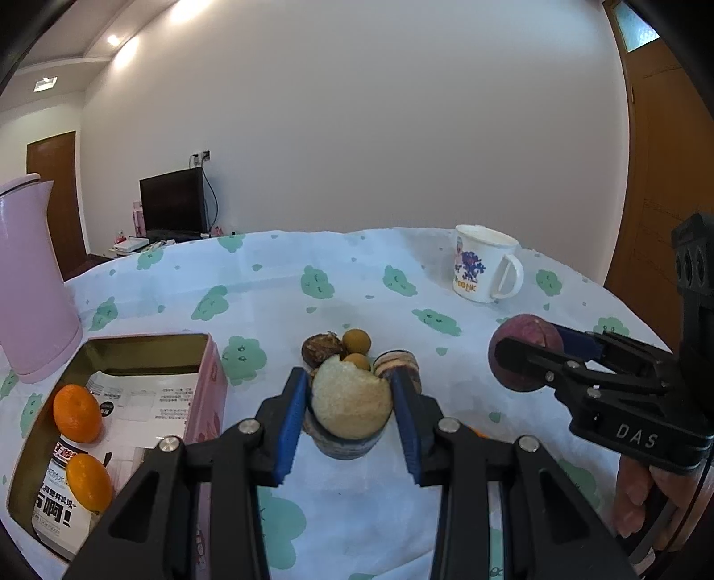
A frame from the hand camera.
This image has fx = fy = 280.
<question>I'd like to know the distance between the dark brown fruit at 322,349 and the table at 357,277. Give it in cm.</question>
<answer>18.7 cm</answer>
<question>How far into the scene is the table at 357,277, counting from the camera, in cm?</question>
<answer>39.6 cm</answer>
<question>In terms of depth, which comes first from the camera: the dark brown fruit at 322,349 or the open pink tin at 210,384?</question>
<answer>the open pink tin</answer>
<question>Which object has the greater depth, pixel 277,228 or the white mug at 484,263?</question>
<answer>pixel 277,228</answer>
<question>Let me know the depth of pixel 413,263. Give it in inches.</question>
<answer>16.7 in</answer>
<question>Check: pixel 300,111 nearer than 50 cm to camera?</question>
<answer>no</answer>
